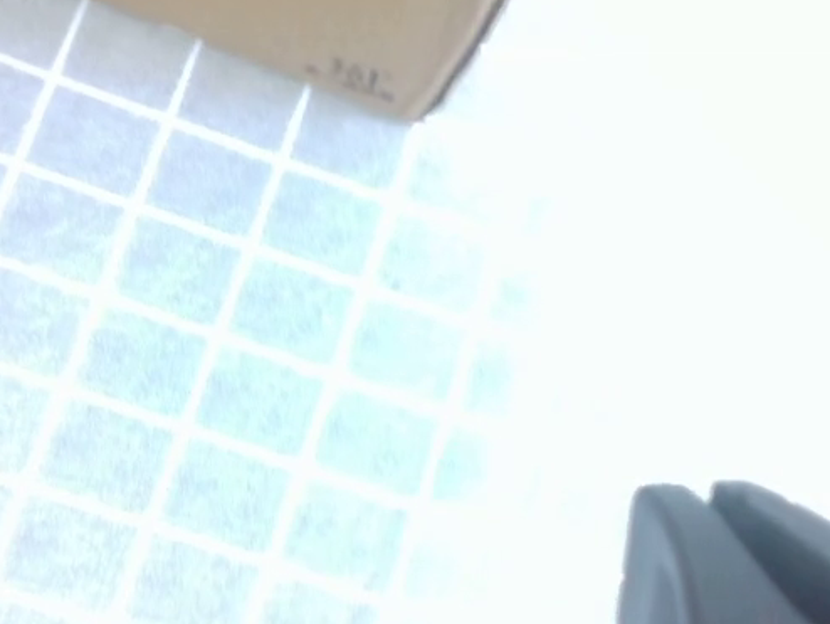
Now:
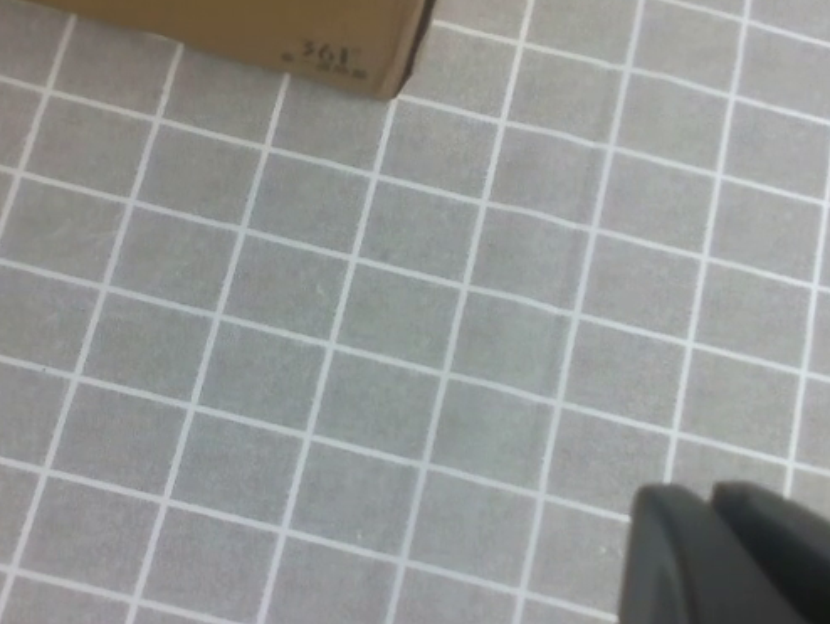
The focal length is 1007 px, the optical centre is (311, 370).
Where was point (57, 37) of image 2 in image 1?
[68, 18]
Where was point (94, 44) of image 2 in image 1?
[107, 30]
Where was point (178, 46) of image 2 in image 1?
[197, 42]
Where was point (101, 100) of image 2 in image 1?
[110, 91]
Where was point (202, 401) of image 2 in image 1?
[194, 422]
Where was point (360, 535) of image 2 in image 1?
[347, 574]
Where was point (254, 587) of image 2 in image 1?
[235, 621]
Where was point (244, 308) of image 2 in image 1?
[245, 328]
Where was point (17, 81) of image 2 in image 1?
[21, 63]
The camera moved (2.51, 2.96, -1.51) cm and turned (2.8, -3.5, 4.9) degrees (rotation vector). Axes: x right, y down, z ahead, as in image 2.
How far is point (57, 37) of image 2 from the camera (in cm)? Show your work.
Same point in image 1: (68, 18)
Lens distortion: small
Corrected for the turn = (68, 18) rotated by (-2.8, 3.5, -4.9) degrees = (109, 95)
Disparity in y = 95 − 37 = 58 px
Pixels from centre = 95 − 370 = -275 px
Depth = (focal length × move down − pixels from centre × move ahead) / disparity = (1007 × 2.96 − (-275) × (-1.51)) / 58 = (2980.72 − 415.25) / 58 = 2565.47 / 58 = 44.2 cm
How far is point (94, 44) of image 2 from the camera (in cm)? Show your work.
Same point in image 1: (107, 30)
Lens distortion: small
Corrected for the turn = (107, 30) rotated by (-2.8, 3.5, -4.9) degrees = (147, 103)
Disparity in y = 103 − 44 = 59 px
Pixels from centre = 103 − 370 = -267 px
Depth = (focal length × move down − pixels from centre × move ahead) / disparity = (1007 × 2.96 − (-267) × (-1.51)) / 59 = (2980.72 − 403.17) / 59 = 2577.55 / 59 = 43.7 cm
